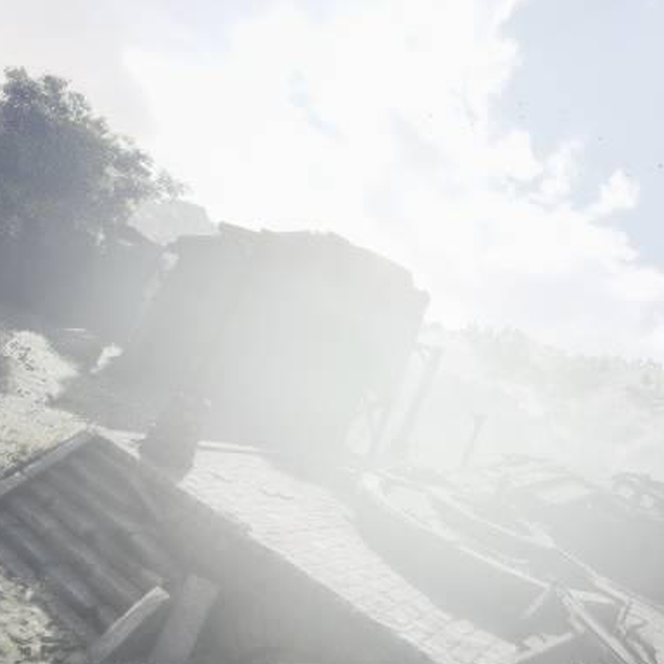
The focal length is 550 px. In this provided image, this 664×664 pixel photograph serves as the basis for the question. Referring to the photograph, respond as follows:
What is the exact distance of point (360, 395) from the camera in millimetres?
33200

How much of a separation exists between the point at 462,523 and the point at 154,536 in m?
5.92

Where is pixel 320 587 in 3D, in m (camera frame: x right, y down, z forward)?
(-0.09, 3.49, 7.92)

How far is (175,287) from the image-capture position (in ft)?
92.4

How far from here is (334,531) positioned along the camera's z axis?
1084 cm

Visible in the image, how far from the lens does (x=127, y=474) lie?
33.2 ft

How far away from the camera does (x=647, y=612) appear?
1418 cm

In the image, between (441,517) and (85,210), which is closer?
(441,517)

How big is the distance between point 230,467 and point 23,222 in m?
21.0

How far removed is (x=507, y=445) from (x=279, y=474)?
66.3 m

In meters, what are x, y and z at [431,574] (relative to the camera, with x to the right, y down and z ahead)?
(1.83, 4.32, 9.95)

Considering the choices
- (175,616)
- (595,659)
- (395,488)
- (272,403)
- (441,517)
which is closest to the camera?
(175,616)

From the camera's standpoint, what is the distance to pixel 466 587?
9827 mm

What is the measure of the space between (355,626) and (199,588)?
2.36 meters

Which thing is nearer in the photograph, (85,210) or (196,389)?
(196,389)

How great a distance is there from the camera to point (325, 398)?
27552 mm

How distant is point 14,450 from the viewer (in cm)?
1330

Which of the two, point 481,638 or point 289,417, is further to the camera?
point 289,417

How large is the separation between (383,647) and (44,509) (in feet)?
19.7

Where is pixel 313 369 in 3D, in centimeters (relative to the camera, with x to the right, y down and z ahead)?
(-68, 176, 2726)

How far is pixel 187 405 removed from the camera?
36.3 ft

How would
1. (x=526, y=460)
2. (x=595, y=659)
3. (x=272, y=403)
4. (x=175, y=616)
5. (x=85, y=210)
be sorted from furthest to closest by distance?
(x=526, y=460), (x=85, y=210), (x=272, y=403), (x=595, y=659), (x=175, y=616)

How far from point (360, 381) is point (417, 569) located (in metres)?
17.9
